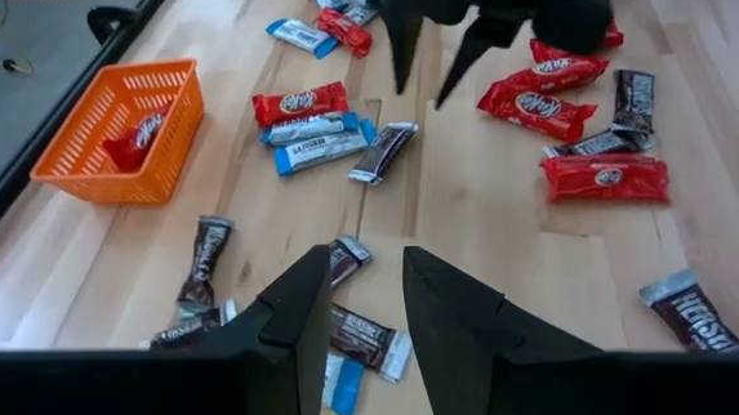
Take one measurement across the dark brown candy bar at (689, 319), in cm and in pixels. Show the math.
Actual size ≈ 2.6 cm
Opposite edges: (673, 330), (711, 304)
Size in pixels = sqrt((711 - 673)^2 + (330 - 304)^2) = 46 px
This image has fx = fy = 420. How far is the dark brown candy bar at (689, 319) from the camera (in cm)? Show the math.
Distance from the camera = focal length * actual size / size in pixels = 420 * 2.6 / 46 = 23.7 cm
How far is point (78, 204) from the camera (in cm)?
40.9
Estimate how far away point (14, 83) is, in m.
2.419
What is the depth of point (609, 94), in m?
0.370
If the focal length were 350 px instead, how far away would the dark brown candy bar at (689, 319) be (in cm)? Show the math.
Distance from the camera = focal length * actual size / size in pixels = 350 * 2.6 / 46 = 19.8 cm
